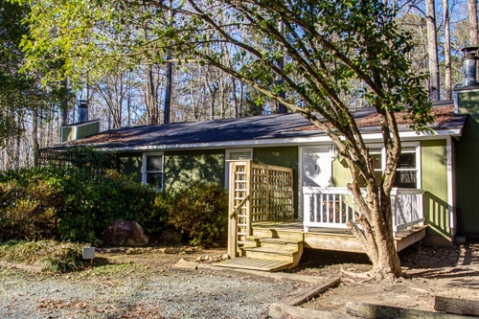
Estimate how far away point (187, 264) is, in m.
7.14
